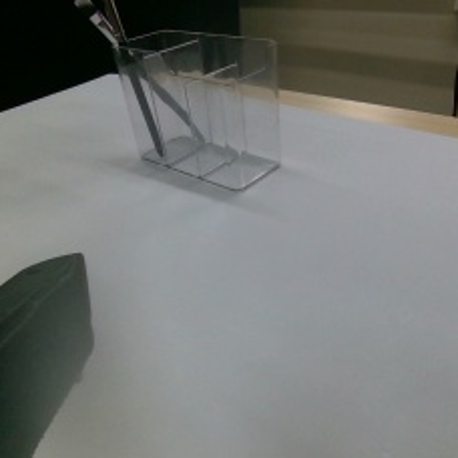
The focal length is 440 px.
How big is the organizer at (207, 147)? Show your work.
Actual size ≈ 12.2 cm
Edges: (196, 33), (201, 178)
Size in the image = √((201 − 196)² + (178 − 33)²) = 145 px
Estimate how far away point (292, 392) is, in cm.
19.5
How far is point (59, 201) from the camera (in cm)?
35.3
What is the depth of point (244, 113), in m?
0.31
